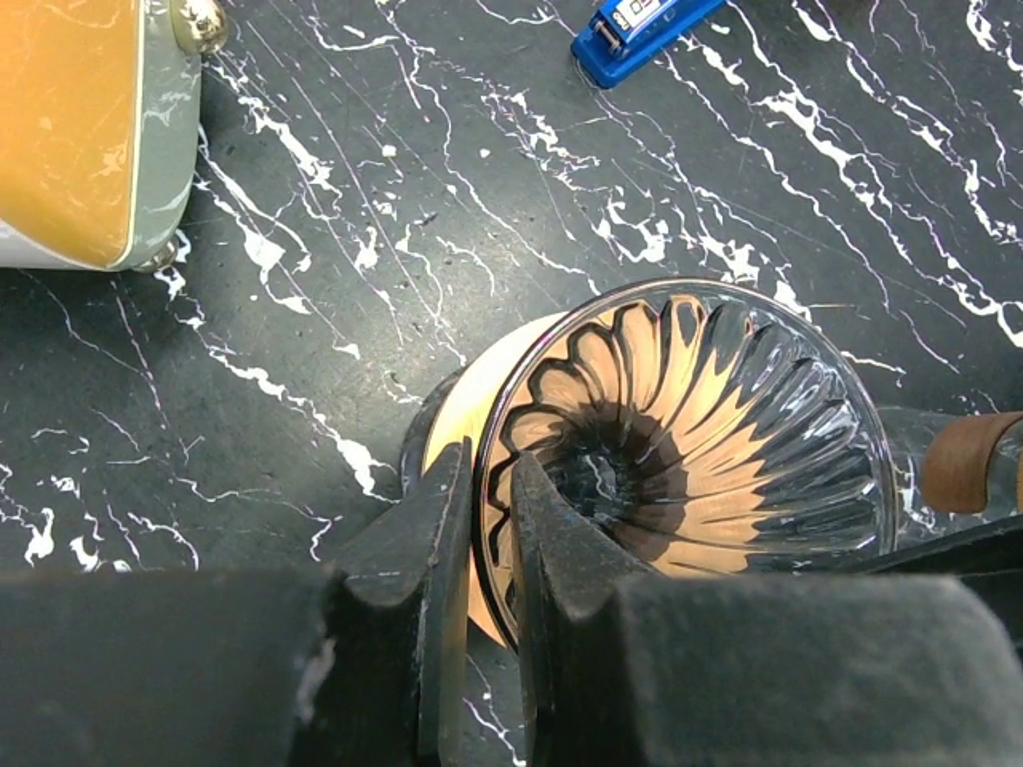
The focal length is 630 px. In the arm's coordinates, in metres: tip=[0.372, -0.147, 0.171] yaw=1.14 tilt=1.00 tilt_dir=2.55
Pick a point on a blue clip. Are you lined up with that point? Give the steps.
Blue clip: pixel (627, 32)
Going straight down, the gripper lands at: (492, 467)
Error right in the image: about 0.093 m
Error up in the image: about 0.213 m
Image right, in the arm's axes = (cos(yaw), sin(yaw)) = (cos(1.14), sin(1.14)) = (0.418, 0.909)
Image up, in the arm's axes = (-sin(yaw), cos(yaw)) = (-0.909, 0.418)
Move = error right * image right + error up * image up = 0.093 * (0.418, 0.909) + 0.213 * (-0.909, 0.418) = (-0.155, 0.174) m
New position = tip + move = (0.372, -0.147) + (-0.155, 0.174) = (0.217, 0.027) m
Distance to move = sqrt((-0.155)^2 + 0.174^2) = 0.233 m
Lined up (within 0.02 m)? 0.233 >= 0.02, so no
